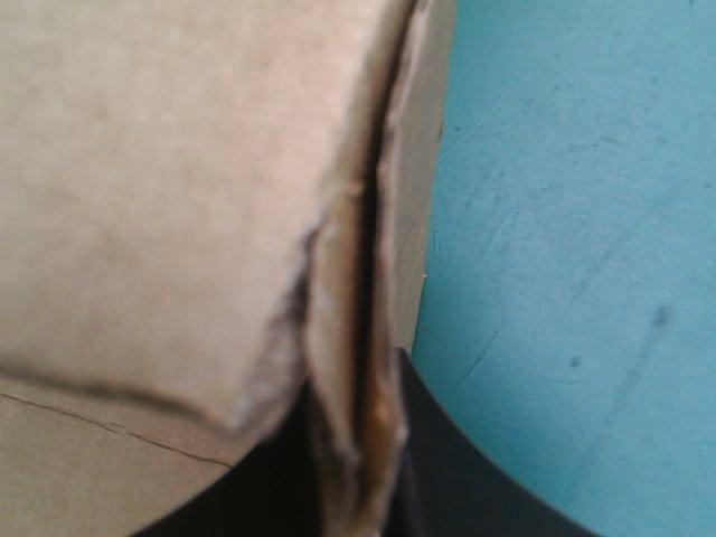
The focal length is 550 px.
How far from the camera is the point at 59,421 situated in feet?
0.801

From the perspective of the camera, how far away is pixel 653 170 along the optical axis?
0.778 ft

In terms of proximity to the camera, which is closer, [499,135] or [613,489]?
[613,489]

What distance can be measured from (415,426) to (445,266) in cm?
16.3

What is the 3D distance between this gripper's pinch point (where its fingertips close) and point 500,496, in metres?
0.056

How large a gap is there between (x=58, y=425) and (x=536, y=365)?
0.207 meters

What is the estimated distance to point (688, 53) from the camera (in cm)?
24.6

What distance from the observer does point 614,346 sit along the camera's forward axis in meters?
0.223

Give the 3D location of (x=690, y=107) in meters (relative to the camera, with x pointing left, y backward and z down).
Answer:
(-0.144, -0.240, -0.058)

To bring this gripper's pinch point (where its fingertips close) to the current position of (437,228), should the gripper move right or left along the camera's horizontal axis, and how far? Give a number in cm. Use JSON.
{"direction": "right", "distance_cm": 3.6}

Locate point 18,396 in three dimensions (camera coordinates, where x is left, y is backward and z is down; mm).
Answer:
(150, -247, 68)

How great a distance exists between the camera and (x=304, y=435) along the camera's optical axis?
8.3 cm

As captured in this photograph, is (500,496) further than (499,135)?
No

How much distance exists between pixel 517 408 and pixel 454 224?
0.270ft

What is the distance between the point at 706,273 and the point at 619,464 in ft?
0.273

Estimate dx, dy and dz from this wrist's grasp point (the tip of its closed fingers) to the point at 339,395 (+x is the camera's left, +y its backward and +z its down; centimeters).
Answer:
(0.4, 2.6, -0.6)

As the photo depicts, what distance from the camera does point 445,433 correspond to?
85 millimetres

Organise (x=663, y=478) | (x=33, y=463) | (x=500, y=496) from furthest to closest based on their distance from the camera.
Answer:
(x=33, y=463)
(x=663, y=478)
(x=500, y=496)

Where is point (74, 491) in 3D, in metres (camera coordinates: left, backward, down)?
(0.122, -0.242, 0.108)

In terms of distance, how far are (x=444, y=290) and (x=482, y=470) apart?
169 mm

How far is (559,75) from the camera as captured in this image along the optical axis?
257 mm

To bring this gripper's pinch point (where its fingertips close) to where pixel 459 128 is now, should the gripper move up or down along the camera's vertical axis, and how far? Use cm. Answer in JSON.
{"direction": "up", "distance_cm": 8.6}

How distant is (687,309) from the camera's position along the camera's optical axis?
22.1cm

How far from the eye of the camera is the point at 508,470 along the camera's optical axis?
220mm

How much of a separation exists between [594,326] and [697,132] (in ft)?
0.311

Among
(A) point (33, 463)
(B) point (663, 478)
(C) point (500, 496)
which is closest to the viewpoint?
(C) point (500, 496)
